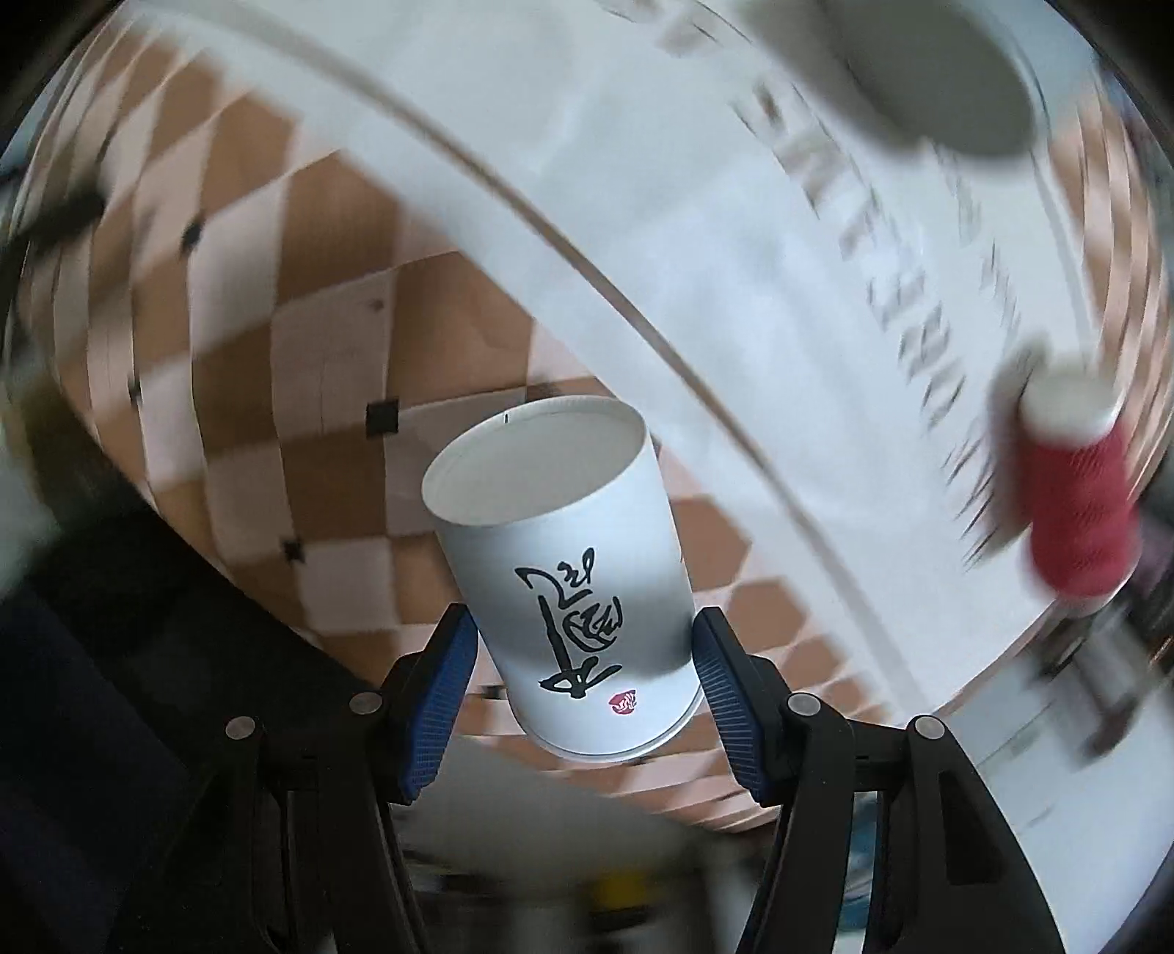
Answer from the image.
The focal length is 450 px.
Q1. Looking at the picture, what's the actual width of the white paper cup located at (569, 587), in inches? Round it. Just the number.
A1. 2

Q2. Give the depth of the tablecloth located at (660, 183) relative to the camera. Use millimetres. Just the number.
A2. 127

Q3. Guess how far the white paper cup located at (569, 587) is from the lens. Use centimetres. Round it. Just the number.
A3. 9

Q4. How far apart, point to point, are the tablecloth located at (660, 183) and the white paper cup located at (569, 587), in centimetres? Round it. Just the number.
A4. 14

